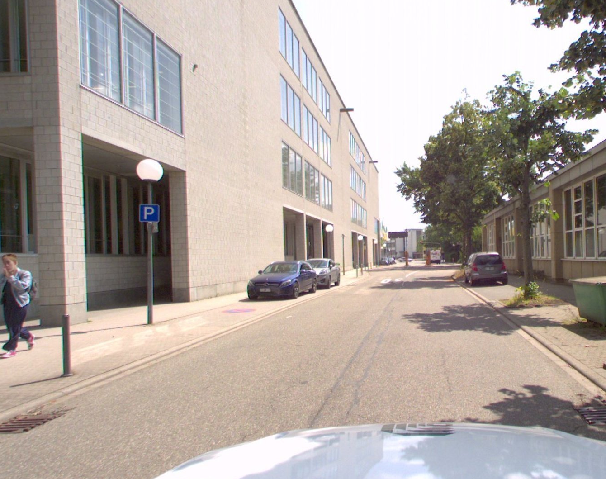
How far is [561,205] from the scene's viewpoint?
697 inches

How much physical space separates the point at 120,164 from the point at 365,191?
5446 centimetres

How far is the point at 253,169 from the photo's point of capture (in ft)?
78.8

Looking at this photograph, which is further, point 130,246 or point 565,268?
point 130,246

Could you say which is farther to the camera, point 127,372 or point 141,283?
point 141,283

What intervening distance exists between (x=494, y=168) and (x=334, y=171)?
3171 centimetres

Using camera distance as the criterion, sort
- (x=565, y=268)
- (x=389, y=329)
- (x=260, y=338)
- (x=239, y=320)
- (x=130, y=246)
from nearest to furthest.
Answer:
(x=389, y=329), (x=260, y=338), (x=239, y=320), (x=565, y=268), (x=130, y=246)

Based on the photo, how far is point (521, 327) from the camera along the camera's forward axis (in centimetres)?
817

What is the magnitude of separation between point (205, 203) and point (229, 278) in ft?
11.8

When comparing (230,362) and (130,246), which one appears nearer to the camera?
(230,362)

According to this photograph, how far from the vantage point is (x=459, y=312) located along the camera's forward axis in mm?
10933

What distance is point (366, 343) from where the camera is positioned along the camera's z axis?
7.51 m

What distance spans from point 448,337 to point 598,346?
8.43 ft

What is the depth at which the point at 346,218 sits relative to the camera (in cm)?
5087

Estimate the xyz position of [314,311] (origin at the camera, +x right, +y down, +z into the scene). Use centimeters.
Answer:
(40, 209, 1302)

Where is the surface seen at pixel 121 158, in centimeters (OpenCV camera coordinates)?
(-534, -243, 1549)

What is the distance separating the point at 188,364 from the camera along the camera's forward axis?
7370 millimetres

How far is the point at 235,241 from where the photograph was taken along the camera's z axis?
21.4 metres

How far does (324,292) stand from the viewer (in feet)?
66.8

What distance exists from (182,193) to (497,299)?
11.8 metres

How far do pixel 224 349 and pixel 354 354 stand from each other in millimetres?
2674

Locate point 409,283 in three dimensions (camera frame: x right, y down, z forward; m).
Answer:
(5.94, 2.42, 23.60)

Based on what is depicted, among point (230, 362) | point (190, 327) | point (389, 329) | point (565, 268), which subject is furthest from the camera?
point (565, 268)
